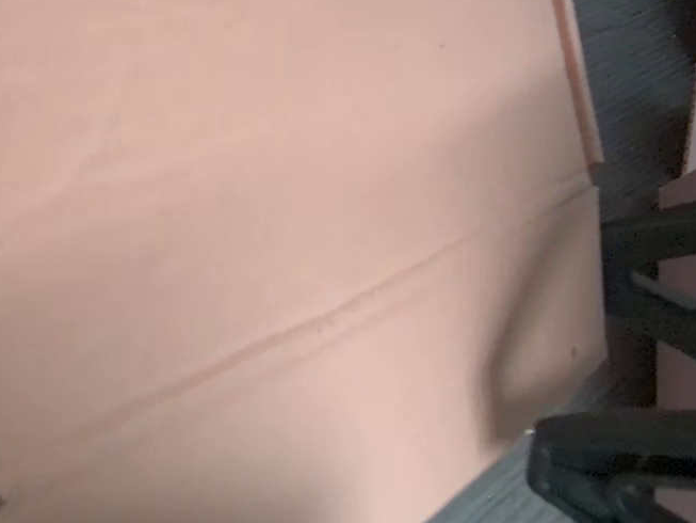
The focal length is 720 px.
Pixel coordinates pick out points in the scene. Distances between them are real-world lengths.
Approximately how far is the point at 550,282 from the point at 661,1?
0.531 ft

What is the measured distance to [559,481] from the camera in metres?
0.136

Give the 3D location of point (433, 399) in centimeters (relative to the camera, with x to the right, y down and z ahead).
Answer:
(1.4, 2.4, 13.4)

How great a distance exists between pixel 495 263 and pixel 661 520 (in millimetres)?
50

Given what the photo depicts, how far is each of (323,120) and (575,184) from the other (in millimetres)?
72

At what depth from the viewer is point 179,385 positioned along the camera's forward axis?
0.320 ft

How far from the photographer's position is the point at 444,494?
136mm

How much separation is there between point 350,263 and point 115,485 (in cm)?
5.1

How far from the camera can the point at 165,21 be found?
0.098m

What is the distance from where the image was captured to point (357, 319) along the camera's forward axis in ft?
0.398

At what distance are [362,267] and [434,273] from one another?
0.058ft

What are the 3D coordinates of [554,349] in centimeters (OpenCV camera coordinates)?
(4.1, 1.8, 16.1)

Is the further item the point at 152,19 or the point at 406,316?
the point at 406,316

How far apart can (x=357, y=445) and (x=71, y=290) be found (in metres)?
0.056

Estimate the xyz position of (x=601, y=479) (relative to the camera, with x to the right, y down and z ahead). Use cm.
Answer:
(4.2, 3.5, 13.2)

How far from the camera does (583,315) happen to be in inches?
6.70

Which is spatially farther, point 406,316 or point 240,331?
point 406,316

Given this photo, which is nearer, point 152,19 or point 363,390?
point 152,19

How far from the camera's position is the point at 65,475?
0.281 feet

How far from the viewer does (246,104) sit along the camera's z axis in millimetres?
107

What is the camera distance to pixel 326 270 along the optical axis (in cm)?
11.7
